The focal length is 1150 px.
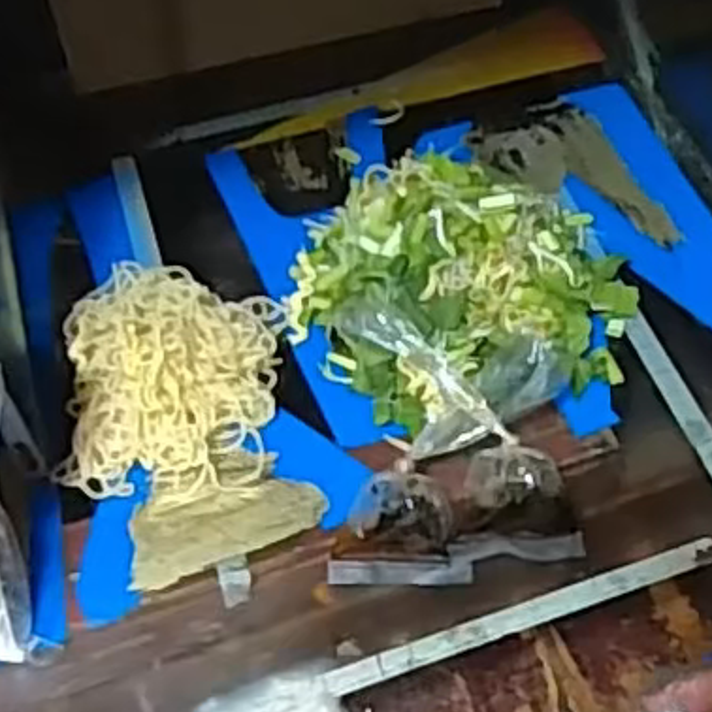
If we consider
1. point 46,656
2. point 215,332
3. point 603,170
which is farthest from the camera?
point 603,170

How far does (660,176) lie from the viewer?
62.4cm

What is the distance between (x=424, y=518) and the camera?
1.578 feet

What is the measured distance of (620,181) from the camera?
614mm

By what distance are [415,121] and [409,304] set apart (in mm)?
179

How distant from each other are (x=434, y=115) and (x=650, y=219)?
149mm

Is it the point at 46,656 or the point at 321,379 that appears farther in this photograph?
the point at 321,379

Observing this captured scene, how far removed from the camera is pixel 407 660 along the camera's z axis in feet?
1.543

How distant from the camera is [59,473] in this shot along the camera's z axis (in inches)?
21.09

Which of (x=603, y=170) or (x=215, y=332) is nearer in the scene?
(x=215, y=332)

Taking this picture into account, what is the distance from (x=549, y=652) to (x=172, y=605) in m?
0.216

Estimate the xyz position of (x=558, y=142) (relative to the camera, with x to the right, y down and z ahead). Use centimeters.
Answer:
(11.5, -12.1, 64.2)

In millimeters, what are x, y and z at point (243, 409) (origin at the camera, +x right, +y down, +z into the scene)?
(-50, 24, 534)

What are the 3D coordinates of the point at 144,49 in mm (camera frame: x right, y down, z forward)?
(-125, -182, 692)

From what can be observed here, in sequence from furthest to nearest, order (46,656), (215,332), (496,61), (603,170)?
(496,61)
(603,170)
(215,332)
(46,656)

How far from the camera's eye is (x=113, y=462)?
524 mm

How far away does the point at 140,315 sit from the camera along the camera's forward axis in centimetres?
54.4

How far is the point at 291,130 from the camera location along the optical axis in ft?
2.201

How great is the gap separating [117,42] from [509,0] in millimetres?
246

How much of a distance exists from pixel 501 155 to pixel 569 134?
4.1cm

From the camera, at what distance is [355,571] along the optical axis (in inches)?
18.88

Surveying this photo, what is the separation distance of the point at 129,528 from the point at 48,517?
3.7cm

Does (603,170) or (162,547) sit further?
(603,170)
